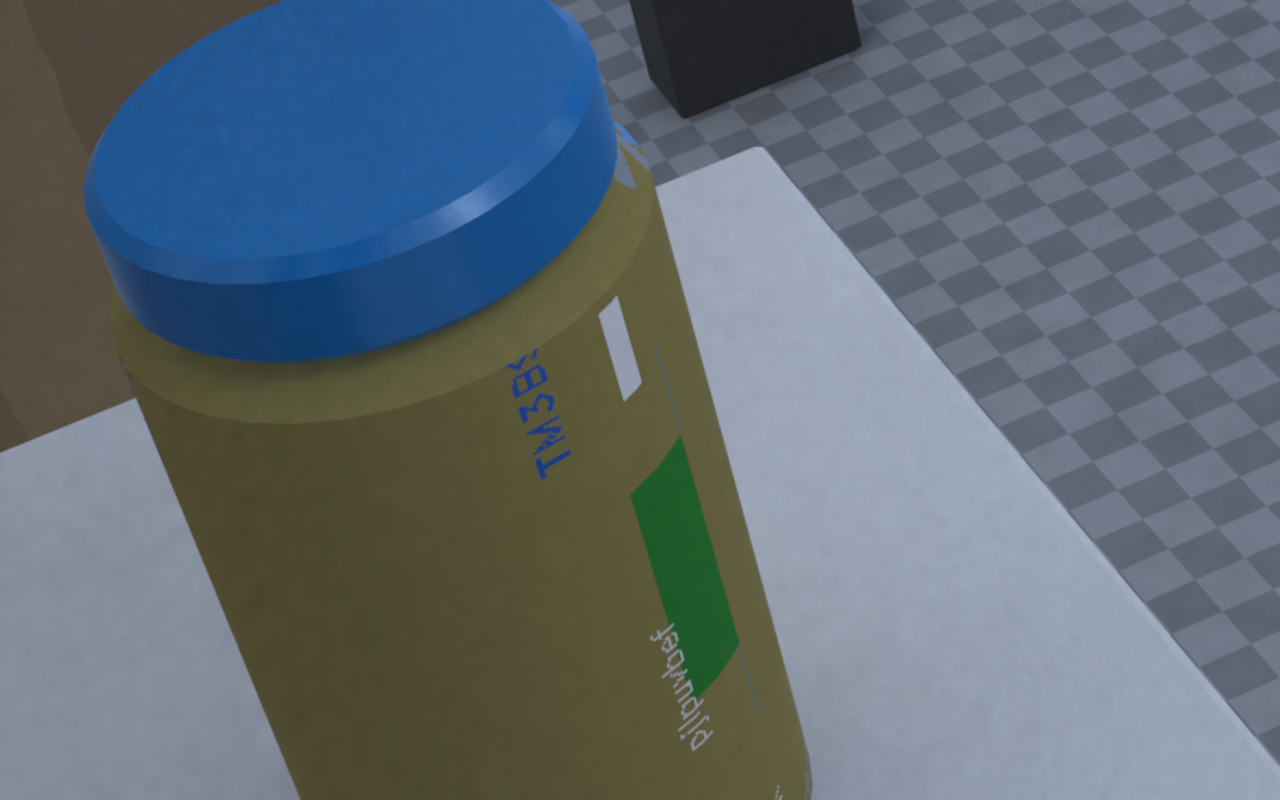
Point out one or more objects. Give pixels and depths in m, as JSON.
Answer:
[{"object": "jar", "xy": [440, 410], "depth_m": 0.365}]

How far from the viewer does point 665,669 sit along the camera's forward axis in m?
0.400

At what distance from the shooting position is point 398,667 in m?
0.388

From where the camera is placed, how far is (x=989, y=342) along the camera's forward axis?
80.31 inches

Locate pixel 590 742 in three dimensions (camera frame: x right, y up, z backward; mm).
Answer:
(-6, -43, -398)

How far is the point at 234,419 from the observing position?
1.209 feet

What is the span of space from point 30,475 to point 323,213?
0.209 metres

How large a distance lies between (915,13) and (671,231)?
1.829 meters

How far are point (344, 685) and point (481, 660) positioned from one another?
19 millimetres

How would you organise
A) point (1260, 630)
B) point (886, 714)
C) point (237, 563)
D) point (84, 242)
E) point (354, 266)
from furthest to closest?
point (1260, 630) > point (84, 242) > point (886, 714) > point (237, 563) > point (354, 266)

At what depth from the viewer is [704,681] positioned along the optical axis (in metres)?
0.407

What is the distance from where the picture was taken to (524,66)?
0.376 m

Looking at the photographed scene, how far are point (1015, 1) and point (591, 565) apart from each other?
201.1 centimetres

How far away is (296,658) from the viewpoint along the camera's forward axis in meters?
0.395

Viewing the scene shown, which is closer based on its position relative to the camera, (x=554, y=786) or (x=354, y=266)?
(x=354, y=266)

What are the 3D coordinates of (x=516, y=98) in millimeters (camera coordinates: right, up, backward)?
(-14, 35, -371)

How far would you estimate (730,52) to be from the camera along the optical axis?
2307 millimetres

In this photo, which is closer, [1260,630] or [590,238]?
[590,238]
